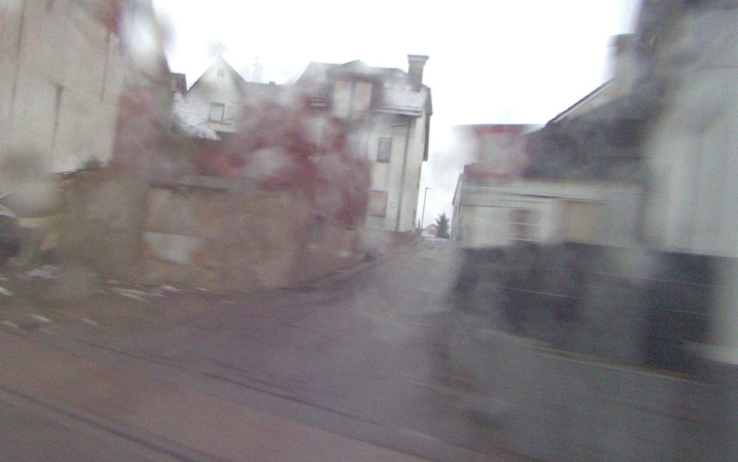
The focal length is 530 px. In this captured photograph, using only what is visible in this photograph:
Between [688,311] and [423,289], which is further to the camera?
[423,289]

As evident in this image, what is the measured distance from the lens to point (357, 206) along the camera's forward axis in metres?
16.6

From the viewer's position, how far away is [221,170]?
10.7 meters

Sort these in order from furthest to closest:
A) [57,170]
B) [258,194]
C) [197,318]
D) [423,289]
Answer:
[57,170] > [423,289] > [258,194] > [197,318]

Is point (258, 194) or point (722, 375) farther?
point (258, 194)

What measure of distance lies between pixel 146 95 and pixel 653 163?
381 inches

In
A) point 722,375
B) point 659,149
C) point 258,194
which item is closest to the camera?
point 722,375

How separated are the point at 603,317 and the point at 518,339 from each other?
1286mm

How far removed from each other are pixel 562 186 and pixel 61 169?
1330 cm

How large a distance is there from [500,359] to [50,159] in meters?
14.0

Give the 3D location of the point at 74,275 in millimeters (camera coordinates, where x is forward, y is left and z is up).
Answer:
(10247, 6055, -874)

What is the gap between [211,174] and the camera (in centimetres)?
1070

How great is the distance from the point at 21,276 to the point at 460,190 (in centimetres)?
867

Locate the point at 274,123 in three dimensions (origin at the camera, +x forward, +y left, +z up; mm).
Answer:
(10685, 1950, 2114)

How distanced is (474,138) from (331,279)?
822 cm

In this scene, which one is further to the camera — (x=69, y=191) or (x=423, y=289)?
(x=423, y=289)

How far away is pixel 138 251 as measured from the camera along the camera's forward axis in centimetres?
1066

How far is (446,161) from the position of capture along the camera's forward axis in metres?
5.81

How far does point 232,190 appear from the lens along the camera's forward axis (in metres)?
10.6

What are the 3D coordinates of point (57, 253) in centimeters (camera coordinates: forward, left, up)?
(1201, 750, -52)

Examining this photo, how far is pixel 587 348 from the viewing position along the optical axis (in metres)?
4.10

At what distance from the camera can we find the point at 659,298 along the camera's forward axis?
399cm

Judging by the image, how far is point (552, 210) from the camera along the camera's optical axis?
978cm
